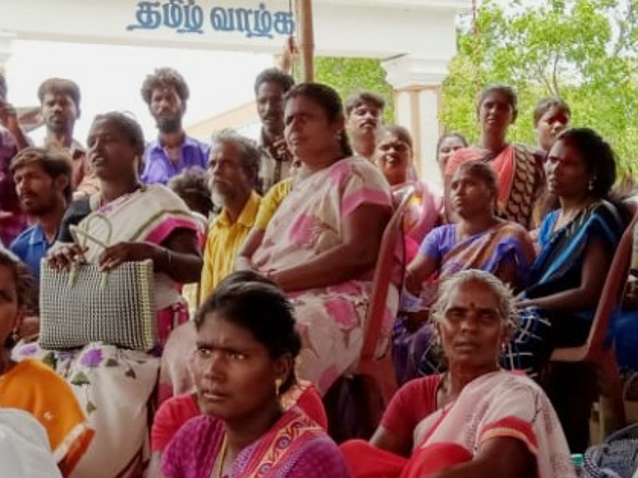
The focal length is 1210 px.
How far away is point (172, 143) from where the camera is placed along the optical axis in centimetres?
598

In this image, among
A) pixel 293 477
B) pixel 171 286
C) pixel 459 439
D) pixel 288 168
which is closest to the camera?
pixel 293 477

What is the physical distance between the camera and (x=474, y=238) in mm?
4858

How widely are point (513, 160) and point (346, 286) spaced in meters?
1.95

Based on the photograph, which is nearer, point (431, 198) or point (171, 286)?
point (171, 286)

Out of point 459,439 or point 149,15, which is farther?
point 149,15

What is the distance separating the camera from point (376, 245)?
13.8 feet

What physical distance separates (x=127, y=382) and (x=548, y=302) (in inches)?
61.6

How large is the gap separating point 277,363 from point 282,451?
24 centimetres

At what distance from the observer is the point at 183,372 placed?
3.79 metres

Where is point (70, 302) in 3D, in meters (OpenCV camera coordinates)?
(-0.83, 0.21, 4.00)

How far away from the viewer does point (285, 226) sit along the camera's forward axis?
4.30 metres

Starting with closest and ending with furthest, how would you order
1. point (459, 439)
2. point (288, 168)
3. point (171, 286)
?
point (459, 439), point (171, 286), point (288, 168)

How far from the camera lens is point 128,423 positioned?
3.78 metres

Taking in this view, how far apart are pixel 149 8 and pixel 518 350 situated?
873cm

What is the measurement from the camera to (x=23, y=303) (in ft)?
12.2

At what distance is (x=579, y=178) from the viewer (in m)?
4.63

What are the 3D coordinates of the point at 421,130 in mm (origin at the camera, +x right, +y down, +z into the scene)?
(1116, -1189, 13369)

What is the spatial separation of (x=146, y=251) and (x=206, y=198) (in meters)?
1.37

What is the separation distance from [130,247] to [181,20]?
8.70m

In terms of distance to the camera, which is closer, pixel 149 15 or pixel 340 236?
pixel 340 236

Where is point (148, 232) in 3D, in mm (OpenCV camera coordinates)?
(-587, -23, 4147)

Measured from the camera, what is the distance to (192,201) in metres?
5.33
